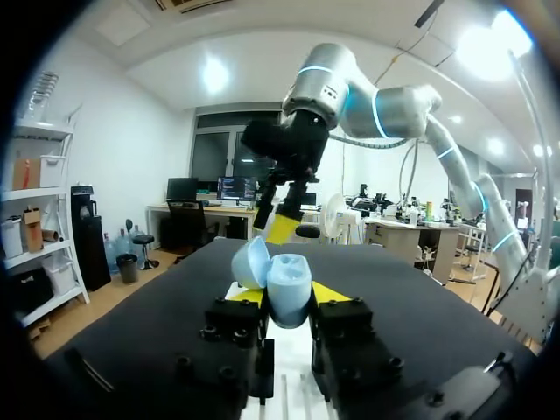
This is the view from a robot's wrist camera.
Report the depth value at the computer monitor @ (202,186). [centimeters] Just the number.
293.5
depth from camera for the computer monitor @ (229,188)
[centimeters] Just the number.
238.6
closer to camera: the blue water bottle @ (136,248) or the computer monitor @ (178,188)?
blue water bottle
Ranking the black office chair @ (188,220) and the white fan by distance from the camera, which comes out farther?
black office chair
